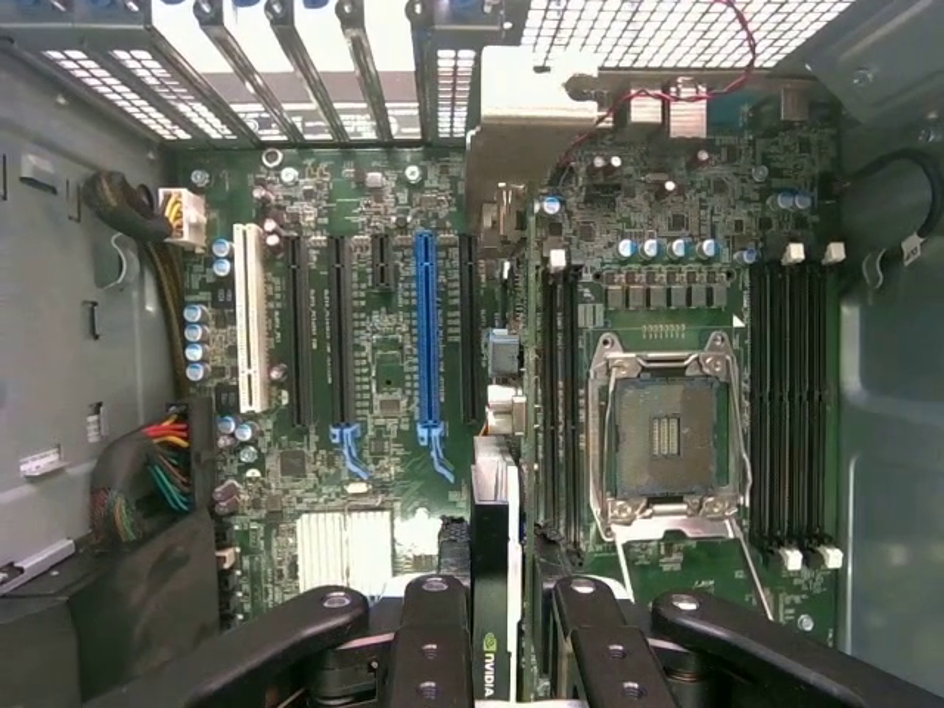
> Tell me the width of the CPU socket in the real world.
0.079 m
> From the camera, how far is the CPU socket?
0.286 m
